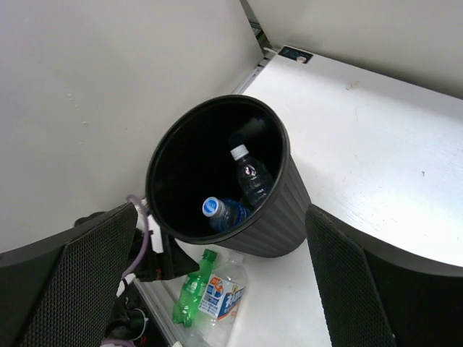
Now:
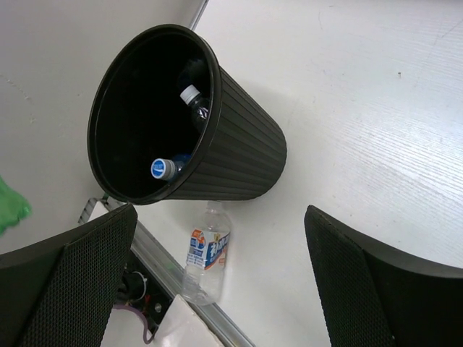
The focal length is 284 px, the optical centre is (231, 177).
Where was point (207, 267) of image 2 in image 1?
[220, 317]
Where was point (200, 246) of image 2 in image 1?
[216, 295]
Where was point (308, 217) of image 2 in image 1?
on the gripper
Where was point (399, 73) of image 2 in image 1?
[423, 172]
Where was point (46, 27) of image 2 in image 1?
[121, 69]
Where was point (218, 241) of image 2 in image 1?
[234, 292]
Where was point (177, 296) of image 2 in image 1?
[176, 343]
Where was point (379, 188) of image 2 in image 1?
hidden
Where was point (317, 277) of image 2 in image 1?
on the gripper
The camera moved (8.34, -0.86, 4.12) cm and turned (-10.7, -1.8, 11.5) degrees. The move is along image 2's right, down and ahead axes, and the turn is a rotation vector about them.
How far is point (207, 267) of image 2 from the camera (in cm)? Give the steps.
Match in image 1: (220, 317)
Lens distortion: small
With the camera's turn undone = (220, 317) rotated by (10.7, 1.8, -11.5) degrees = (250, 255)
Shift in x = 250 − 207 = 43 px
Pixels from centre = 250 − 231 = 19 px
Depth = (focal length × move right − pixels from centre × move ahead) / shift = (284 × 8.34 − 19 × 4.12) / 43 = (2368.56 − 78.28) / 43 = 2290.28 / 43 = 53.3 cm
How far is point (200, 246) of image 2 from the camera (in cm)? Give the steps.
Match in image 1: (216, 295)
Lens distortion: small
With the camera's turn undone = (216, 295) rotated by (10.7, 1.8, -11.5) degrees = (243, 237)
Shift in x = 243 − 200 = 43 px
Pixels from centre = 243 − 231 = 12 px
Depth = (focal length × move right − pixels from centre × move ahead) / shift = (284 × 8.34 − 12 × 4.12) / 43 = (2368.56 − 49.44) / 43 = 2319.12 / 43 = 53.9 cm
